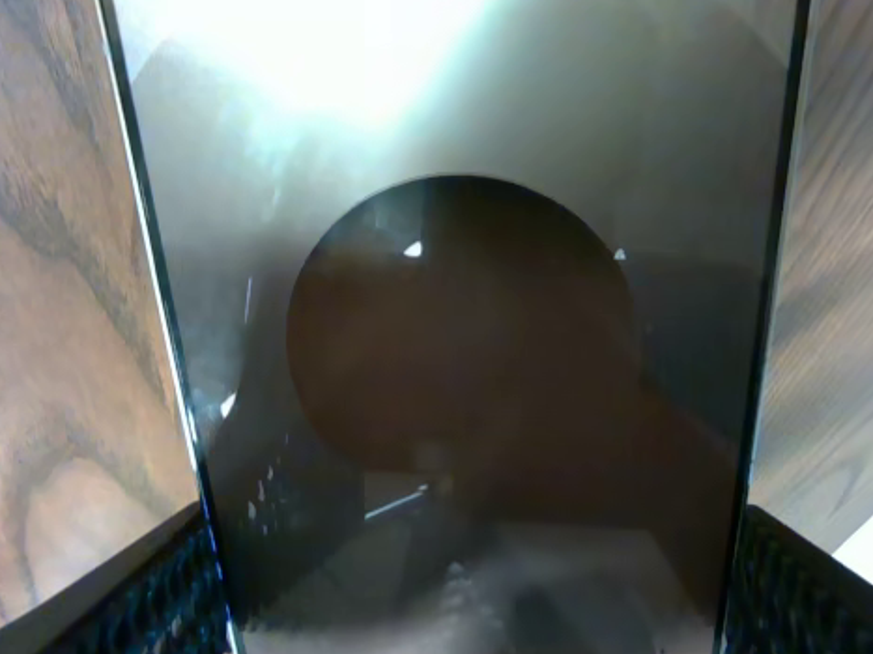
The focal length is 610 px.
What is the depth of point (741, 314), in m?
0.079
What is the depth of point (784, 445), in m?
0.393
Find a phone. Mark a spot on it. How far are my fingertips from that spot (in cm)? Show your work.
Where the fingertips would meet: pixel (482, 538), depth ≈ 9.5 cm
Phone: pixel (460, 172), depth ≈ 7.5 cm
Ahead = object depth - fingertip depth = 7.5 - 9.5 = -2.0 cm
Right of the fingertips ≈ -0.3 cm
Down from the fingertips ≈ -5.2 cm
Total distance = √(ahead² + right² + down²) = √((-2.0)² + (-0.3)² + (-5.2)²) = 5.6 cm
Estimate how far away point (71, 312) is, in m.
0.188
